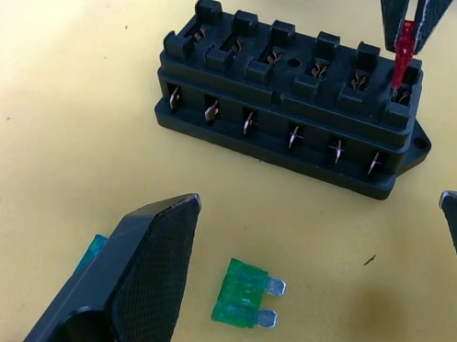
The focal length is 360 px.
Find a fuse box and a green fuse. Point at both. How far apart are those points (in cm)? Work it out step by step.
Fuse box: pixel (286, 116), depth ≈ 12.9 cm
Green fuse: pixel (245, 292), depth ≈ 10.8 cm
Difference across the image ≈ 5.7 cm
Depth difference = 12.9 − 10.8 = 2.1 cm
Total distance = √(difference across the image² + depth difference²) = √(5.7² + 2.1²) = 6.1 cm
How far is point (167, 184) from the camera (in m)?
0.14
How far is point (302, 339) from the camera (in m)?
0.10
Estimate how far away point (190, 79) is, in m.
0.14
